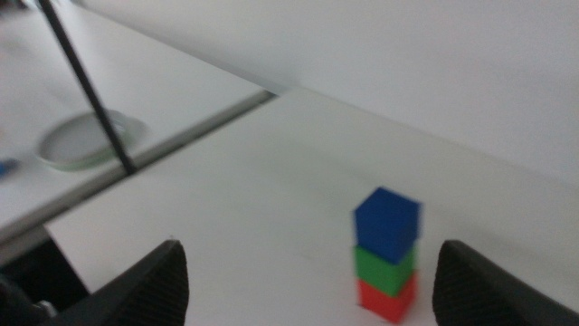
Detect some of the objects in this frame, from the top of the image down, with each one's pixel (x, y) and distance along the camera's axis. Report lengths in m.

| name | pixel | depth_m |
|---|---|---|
| white plate | [79, 142] | 0.840 |
| blue object | [386, 223] | 0.399 |
| green cube | [388, 278] | 0.433 |
| red cube | [392, 309] | 0.461 |

